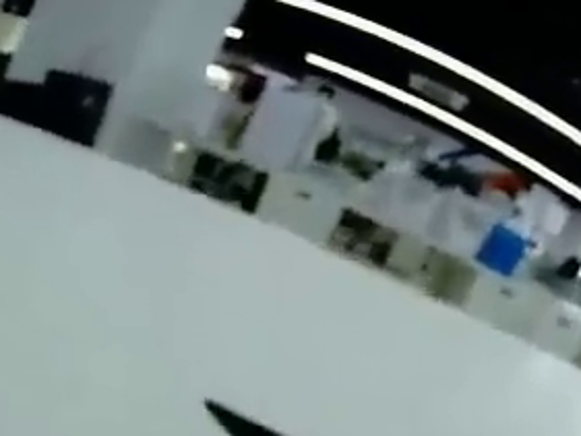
Question: Could you check if the point at <154, 112> is closer to the camera than 2.1 metres? Return JSON.
Answer: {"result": false}

Question: Guess how far the point at <329, 77> is from the lens. (Unit: metres) Return JSON.
Answer: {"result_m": 6.89}

Question: what is distance of the point at <317, 298> to the camera
(Unit: metres) Return JSON.
Answer: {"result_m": 0.59}

Question: What's the camera's distance to the point at <296, 193> in metres? Return JSON.
Answer: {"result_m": 2.21}

Question: Check which of the point at <3, 385> and the point at <77, 381> is farther from the camera. Return JSON.
Answer: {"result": "point at <77, 381>"}

Question: The point at <178, 116> is how far from the camera in metres? Return JSON.
Answer: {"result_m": 2.35}

Question: Next, the distance between the point at <317, 298> and the point at <296, 193>. (Unit: metres) Return JSON.
Answer: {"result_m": 1.64}

